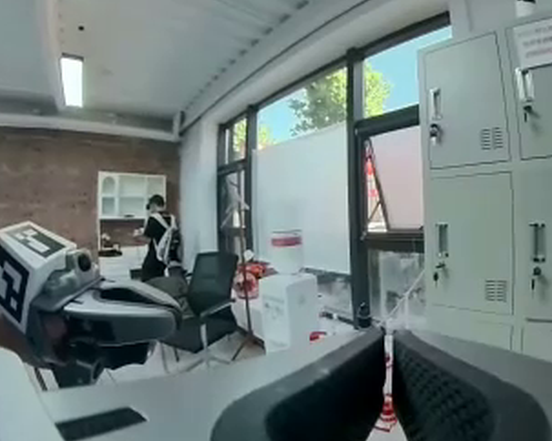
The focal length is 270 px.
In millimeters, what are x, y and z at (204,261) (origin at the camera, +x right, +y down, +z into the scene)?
(-623, 354, 2552)

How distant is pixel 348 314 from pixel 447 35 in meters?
2.323

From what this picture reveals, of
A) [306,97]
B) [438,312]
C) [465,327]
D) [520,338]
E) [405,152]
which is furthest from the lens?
[306,97]

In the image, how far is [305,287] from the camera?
1.926m

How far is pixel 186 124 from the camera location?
14.984 feet

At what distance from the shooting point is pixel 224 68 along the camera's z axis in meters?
3.243

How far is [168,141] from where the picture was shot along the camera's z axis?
4.820 m

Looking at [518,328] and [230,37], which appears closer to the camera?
[518,328]

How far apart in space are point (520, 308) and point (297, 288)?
1.442m

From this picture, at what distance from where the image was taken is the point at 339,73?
89.29 inches

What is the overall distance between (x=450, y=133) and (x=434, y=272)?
46.8 cm

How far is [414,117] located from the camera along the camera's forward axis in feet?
5.167

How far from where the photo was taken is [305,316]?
1901 mm

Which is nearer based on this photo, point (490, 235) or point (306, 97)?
point (490, 235)

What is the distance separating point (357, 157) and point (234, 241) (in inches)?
95.39

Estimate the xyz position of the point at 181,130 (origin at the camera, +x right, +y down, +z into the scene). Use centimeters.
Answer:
(-166.3, -146.9, 478.1)

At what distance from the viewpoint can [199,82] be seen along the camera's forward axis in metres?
3.654

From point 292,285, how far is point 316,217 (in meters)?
0.850

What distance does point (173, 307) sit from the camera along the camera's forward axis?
274 millimetres

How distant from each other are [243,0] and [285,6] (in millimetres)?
359

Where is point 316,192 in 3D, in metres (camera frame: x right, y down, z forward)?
(0.355, -0.255, 2.523)

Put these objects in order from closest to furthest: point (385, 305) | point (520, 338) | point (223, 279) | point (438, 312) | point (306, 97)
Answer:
point (520, 338), point (438, 312), point (385, 305), point (223, 279), point (306, 97)

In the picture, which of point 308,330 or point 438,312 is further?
point 308,330
